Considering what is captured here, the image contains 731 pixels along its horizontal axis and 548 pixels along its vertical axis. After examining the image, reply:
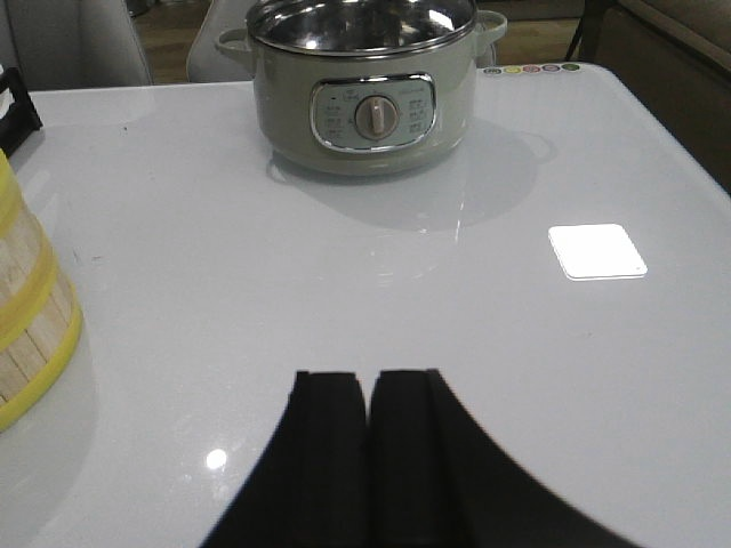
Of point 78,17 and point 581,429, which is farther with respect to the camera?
point 78,17

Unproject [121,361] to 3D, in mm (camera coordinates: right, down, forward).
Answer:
(-180, 75, 423)

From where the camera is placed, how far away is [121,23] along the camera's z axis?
0.830 metres

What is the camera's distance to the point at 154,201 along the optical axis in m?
0.587

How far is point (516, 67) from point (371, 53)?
0.388 metres

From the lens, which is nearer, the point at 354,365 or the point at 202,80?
the point at 354,365

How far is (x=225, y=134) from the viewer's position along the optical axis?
69.2cm

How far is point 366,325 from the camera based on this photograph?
0.434 metres

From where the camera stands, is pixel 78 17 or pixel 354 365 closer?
pixel 354 365

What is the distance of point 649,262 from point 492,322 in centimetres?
16.2

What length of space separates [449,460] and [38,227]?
1.366ft

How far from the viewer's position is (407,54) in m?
0.506

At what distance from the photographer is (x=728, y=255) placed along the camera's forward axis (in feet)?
1.602

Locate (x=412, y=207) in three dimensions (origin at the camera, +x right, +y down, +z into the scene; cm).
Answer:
(5.1, -5.3, 56.0)

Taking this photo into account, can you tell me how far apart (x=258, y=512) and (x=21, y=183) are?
66.6 centimetres

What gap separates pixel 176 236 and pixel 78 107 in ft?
1.163

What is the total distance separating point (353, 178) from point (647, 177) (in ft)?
0.998

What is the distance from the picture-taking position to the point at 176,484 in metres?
0.347

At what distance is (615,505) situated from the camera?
326mm

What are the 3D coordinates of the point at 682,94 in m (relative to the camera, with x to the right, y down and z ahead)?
(0.695, -0.361, 1.231)

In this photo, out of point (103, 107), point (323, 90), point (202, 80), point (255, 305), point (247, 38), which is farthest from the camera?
point (202, 80)

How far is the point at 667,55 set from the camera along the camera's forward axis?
4.169 ft

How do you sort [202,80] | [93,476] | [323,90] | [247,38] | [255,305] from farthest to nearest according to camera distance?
1. [202,80]
2. [247,38]
3. [323,90]
4. [255,305]
5. [93,476]
